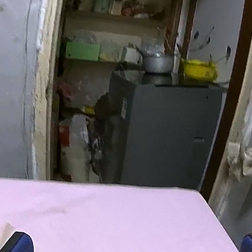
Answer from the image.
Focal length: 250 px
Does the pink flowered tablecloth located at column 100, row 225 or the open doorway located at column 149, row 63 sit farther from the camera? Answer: the open doorway
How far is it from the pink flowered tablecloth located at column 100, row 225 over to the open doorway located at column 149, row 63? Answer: 3.9 feet
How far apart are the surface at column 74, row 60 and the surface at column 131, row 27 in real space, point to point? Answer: 1.8 feet
